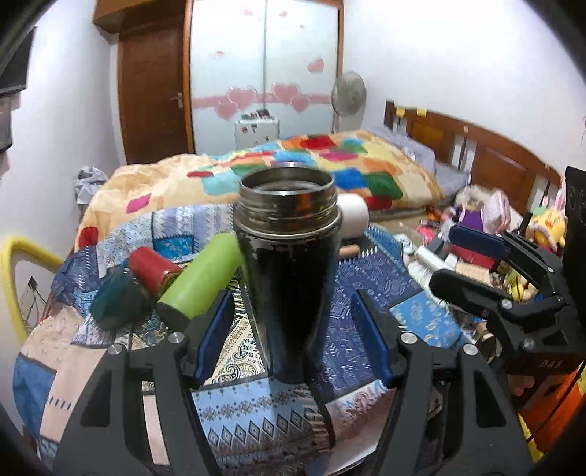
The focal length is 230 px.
Measured in 3D, the distance from the red cup at pixel 152,267 to the green bottle at pixel 197,278 is 8.7 cm.
The distance from the patterned blue cloth at pixel 379,278 to the teal cup at pixel 117,300 is 39.6 cm.
Looking through the camera, the teal cup at pixel 117,300 is about 22.4 cm away.
Looking at the patterned blue cloth at pixel 379,278 and the spot at pixel 246,82, the one further back is the spot at pixel 246,82.
The depth of the red cup at pixel 152,267 minus the depth of the black steel cup at pixel 289,271 comes out to 15.9 cm.
The distance from the camera to the green bottle at pixel 197,278 is 26.1 cm.
The distance separating the black steel cup at pixel 289,271 and the spot at pixel 350,270 is roughly 26.2 cm.
